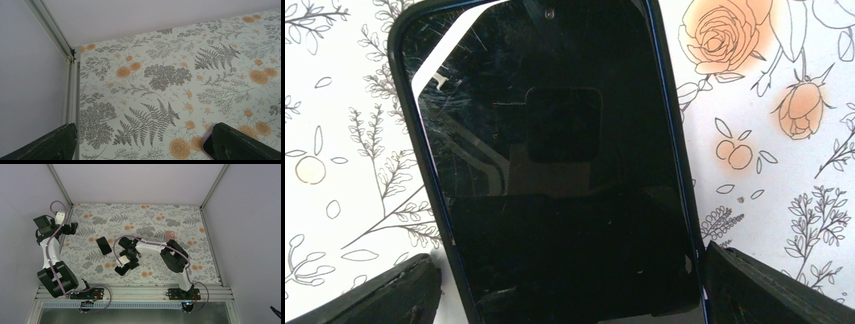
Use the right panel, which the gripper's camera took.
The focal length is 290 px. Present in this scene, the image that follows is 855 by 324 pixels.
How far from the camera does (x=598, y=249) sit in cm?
9.8

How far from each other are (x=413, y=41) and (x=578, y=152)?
0.195 ft

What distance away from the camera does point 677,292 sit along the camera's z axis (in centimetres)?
10.2

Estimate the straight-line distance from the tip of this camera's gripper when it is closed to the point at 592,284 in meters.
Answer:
0.010

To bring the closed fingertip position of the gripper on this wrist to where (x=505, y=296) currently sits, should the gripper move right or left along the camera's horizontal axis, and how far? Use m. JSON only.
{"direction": "left", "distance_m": 0.024}

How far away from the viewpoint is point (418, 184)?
0.093 meters

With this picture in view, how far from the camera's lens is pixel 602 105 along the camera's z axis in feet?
0.296

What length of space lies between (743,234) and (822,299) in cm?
4.4

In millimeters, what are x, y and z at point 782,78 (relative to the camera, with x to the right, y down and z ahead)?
(71, -29, 96)

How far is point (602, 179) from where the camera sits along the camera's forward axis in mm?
94

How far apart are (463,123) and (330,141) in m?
0.043

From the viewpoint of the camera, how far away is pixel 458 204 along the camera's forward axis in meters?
0.093

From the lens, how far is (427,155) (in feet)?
0.298

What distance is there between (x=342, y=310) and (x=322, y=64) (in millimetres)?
72

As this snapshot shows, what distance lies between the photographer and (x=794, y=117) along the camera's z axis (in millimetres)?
98

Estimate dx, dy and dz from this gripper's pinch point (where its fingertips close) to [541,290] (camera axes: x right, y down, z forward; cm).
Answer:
(-1.2, 0.9, 0.3)

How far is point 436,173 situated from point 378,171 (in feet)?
0.063

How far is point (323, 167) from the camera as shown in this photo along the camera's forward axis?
9.1cm

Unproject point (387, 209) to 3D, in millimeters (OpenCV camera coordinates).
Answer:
(-60, 15, 94)

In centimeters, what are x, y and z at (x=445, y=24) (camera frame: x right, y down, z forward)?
(-3.7, -4.1, 8.4)
